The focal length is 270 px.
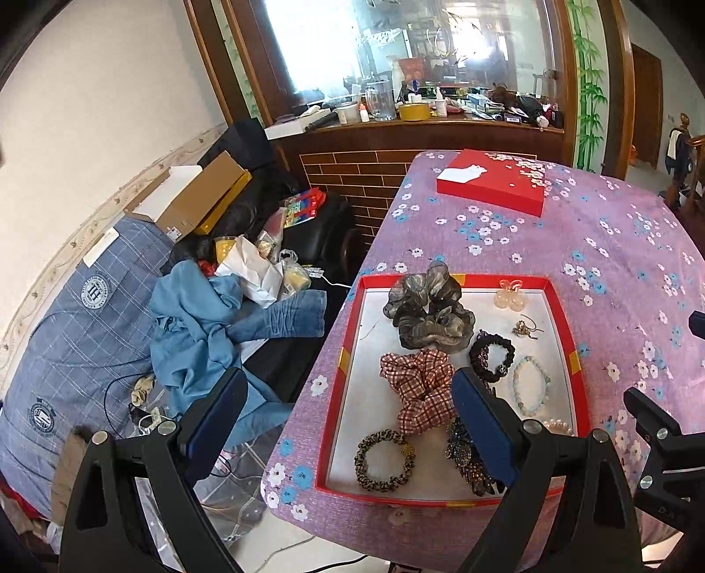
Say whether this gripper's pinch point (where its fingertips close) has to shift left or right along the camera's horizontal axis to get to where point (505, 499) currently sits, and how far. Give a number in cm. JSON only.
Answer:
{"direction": "right", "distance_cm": 3.7}

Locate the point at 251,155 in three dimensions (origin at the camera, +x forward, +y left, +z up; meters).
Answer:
(1.063, 0.451, 0.637)

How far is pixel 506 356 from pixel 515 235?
0.253 m

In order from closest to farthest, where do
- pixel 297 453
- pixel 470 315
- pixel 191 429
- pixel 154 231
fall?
pixel 191 429, pixel 297 453, pixel 470 315, pixel 154 231

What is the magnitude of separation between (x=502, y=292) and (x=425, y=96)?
86.4 cm

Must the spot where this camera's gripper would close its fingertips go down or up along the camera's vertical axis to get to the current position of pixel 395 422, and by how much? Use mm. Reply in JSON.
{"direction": "down", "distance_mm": 92}

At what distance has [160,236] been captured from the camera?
89.3cm

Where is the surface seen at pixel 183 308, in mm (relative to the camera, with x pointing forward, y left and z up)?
(752, 539, -45)

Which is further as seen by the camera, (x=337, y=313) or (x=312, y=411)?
(x=337, y=313)

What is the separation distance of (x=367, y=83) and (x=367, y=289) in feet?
2.970

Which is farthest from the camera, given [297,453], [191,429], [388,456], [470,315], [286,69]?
[286,69]

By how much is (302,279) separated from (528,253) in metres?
0.731

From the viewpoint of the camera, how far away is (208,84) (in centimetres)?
107.5

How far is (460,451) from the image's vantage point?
7.50 inches

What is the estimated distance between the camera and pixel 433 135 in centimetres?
78.5

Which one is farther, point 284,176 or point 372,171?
point 284,176

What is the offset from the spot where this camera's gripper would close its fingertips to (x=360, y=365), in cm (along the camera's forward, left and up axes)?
(17.0, -1.1, -4.6)

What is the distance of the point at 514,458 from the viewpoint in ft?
0.185

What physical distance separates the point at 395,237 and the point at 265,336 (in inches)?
21.50

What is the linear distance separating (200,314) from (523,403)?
820 millimetres

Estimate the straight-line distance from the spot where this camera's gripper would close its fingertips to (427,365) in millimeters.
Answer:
147

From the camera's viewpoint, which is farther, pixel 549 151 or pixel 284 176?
pixel 284 176

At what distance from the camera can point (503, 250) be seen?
388 millimetres

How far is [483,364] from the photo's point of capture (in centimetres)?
25.7

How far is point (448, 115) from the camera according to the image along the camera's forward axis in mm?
748

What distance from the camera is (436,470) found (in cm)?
20.3

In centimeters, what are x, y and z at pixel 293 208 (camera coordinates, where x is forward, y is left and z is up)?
(108.5, 23.9, 36.5)
